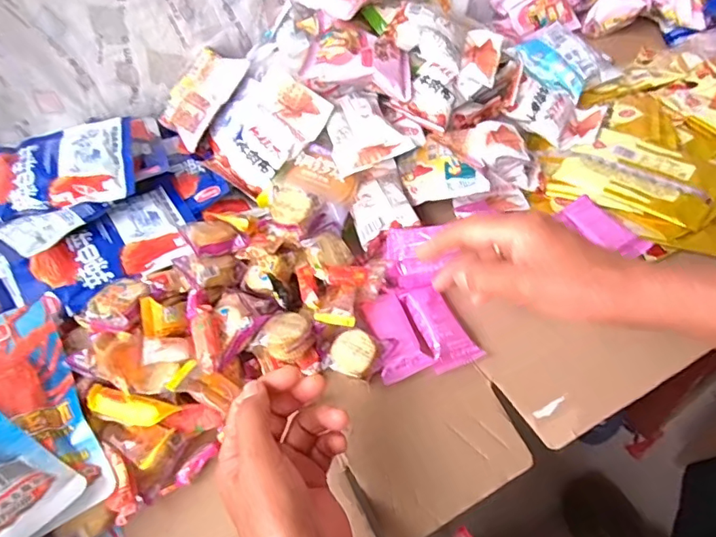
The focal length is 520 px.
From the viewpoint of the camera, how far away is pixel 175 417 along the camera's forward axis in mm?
409

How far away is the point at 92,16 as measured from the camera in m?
0.582

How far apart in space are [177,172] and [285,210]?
156 mm

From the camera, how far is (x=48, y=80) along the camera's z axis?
59.8 centimetres

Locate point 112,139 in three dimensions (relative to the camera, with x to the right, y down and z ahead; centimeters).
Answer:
(-26.2, -13.8, 55.7)

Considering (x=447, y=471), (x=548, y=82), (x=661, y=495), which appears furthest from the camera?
(x=661, y=495)

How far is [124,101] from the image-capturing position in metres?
0.654

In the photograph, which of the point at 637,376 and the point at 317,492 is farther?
the point at 637,376

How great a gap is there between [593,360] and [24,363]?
1.558 feet

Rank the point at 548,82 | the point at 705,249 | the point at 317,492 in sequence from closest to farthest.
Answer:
the point at 317,492, the point at 705,249, the point at 548,82

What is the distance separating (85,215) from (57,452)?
0.765ft

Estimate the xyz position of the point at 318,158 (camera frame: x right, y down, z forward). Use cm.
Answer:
(-4.2, -11.6, 54.8)

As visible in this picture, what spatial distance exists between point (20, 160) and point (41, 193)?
0.174 ft

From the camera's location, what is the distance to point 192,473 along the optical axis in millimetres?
394

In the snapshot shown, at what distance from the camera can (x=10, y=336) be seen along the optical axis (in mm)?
447

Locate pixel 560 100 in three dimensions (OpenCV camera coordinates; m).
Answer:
(0.243, -0.201, 0.624)

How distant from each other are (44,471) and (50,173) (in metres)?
0.309

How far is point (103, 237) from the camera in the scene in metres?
0.508

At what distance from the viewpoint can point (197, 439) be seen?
0.411 meters

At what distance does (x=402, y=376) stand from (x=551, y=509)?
0.497 m

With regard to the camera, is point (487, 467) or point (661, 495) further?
point (661, 495)

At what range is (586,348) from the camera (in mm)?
444

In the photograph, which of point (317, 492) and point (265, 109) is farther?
point (265, 109)
